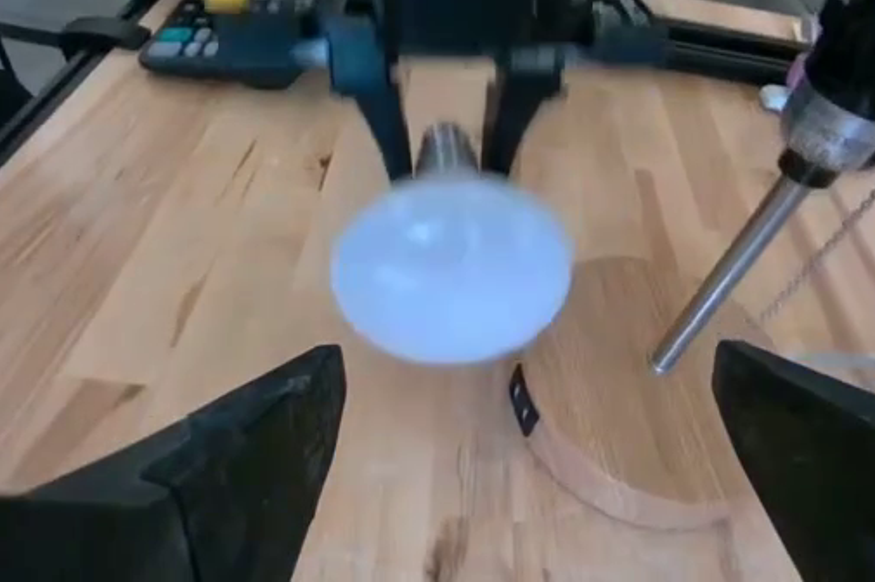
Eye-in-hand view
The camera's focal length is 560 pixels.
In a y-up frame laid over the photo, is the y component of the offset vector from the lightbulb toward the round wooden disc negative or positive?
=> negative
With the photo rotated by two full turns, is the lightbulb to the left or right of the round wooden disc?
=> left
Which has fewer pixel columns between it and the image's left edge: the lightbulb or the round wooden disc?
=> the lightbulb
